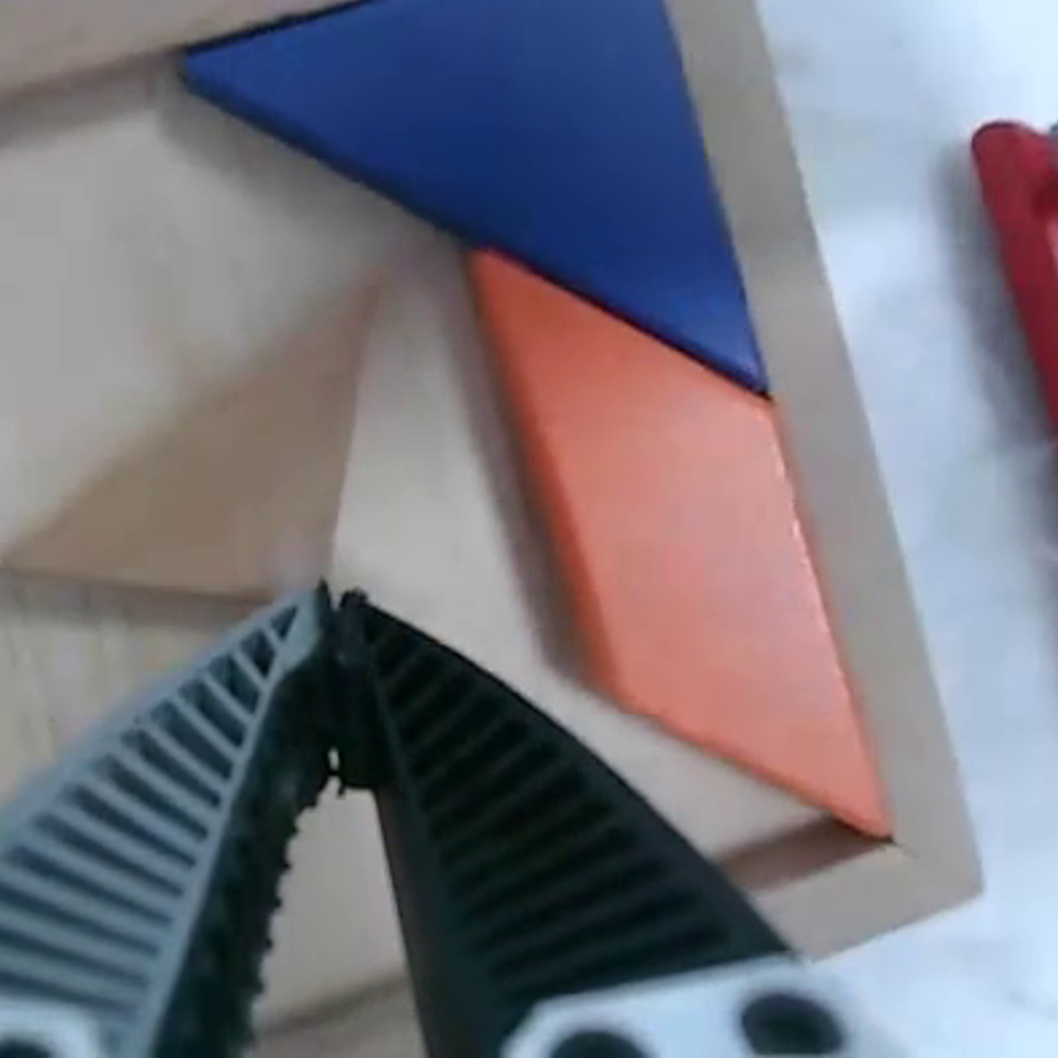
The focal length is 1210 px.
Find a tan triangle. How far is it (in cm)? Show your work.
Location: (221, 506)
Opposite edges: (177, 419), (296, 584)
Apparent size = sqrt((296 - 177)^2 + (584 - 419)^2) = 203 px
True size: about 2.1 cm
Distance = focal length * true size / apparent size = 1210 * 2.1 / 203 = 12.5 cm
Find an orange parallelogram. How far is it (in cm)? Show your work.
Location: (656, 460)
Opposite edges: (565, 578), (796, 508)
Apparent size = sqrt((796 - 565)^2 + (578 - 508)^2) = 241 px
True size: about 2.5 cm
Distance = focal length * true size / apparent size = 1210 * 2.5 / 241 = 12.6 cm
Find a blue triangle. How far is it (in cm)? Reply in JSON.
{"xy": [506, 98], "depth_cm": 12.0}
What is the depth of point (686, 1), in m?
0.122
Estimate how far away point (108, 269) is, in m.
0.122
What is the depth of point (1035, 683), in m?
0.141
